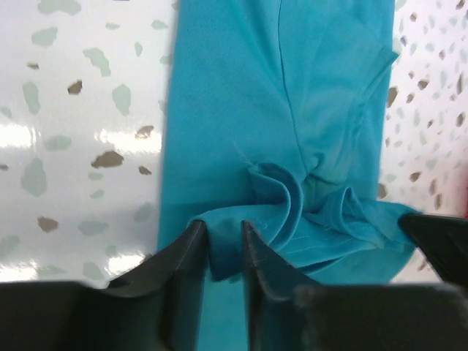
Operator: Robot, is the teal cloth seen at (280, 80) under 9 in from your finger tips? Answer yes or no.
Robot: yes
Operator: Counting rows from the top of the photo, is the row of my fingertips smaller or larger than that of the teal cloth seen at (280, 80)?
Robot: larger
